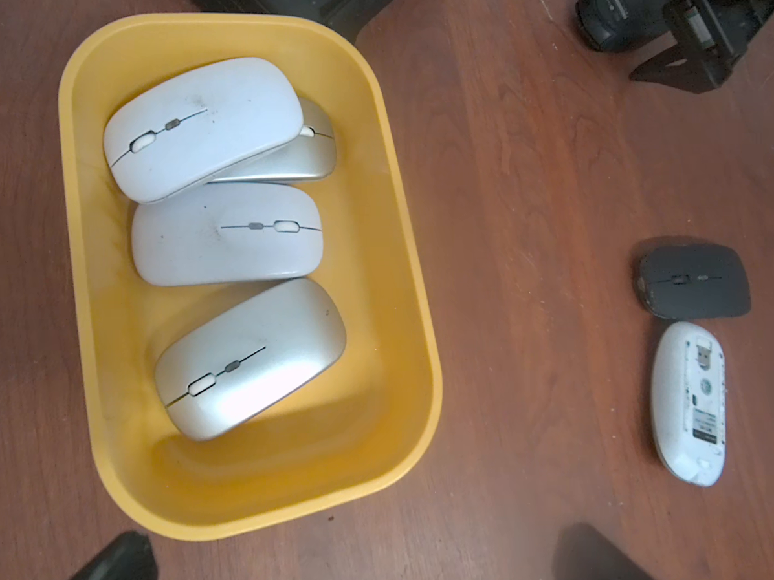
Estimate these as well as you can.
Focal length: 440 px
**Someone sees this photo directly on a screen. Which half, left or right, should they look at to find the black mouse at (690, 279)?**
right

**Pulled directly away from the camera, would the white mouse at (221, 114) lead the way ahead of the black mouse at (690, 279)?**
no

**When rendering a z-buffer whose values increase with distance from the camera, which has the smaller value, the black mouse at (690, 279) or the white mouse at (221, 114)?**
the white mouse

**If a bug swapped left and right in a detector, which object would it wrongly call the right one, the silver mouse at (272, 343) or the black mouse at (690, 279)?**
the silver mouse

